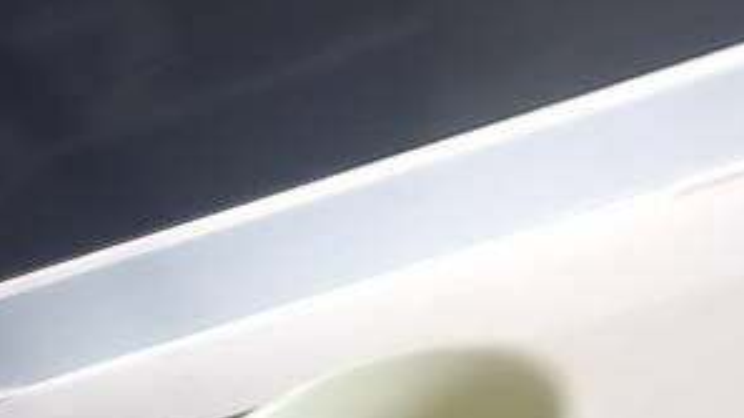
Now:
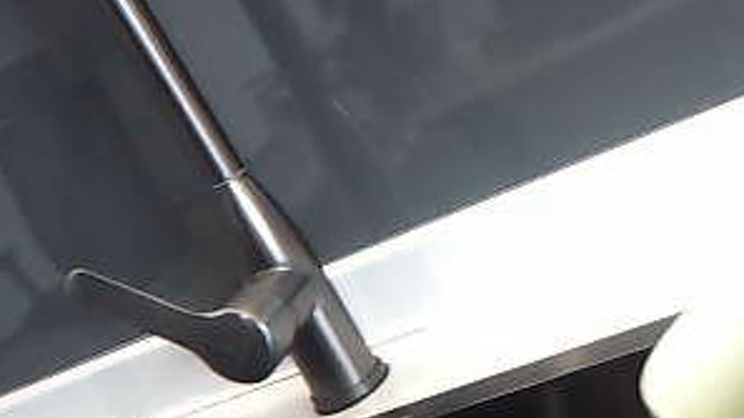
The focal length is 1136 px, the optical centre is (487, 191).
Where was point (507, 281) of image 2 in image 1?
[102, 352]
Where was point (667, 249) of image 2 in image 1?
[288, 324]
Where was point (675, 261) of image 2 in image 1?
[292, 340]
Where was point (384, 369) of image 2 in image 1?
out of view
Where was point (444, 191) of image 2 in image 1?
[34, 242]
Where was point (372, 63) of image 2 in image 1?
out of view
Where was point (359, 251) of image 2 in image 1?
out of view
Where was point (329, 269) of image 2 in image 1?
out of view
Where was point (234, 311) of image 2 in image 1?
out of view
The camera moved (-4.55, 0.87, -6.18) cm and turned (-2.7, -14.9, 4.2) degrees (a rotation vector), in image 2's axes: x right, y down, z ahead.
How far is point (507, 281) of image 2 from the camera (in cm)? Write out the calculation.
Same point in image 1: (102, 352)
Lens distortion: small
Corrected for the turn = (102, 352) rotated by (2.7, 14.9, -4.2) degrees = (422, 307)
Shift in x = 422 − 507 = -85 px
Pixels from centre = 422 − 487 = -65 px
Depth = (focal length × move right − pixels from centre × move ahead) ÷ shift = (1136 × (-4.55) − (-65) × (-6.18)) ÷ (-85) = (-5168.8 − 401.7) ÷ (-85) = -5570.5 ÷ (-85) = 65.5 cm
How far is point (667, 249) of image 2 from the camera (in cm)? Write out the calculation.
Same point in image 1: (288, 324)
Lens distortion: small
Corrected for the turn = (288, 324) rotated by (2.7, 14.9, -4.2) degrees = (594, 272)
Shift in x = 594 − 667 = -73 px
Pixels from centre = 594 − 487 = 107 px
Depth = (focal length × move right − pixels from centre × move ahead) ÷ shift = (1136 × (-4.55) − 107 × (-6.18)) ÷ (-73) = (-5168.8 − (-661.26)) ÷ (-73) = -4507.54 ÷ (-73) = 61.7 cm
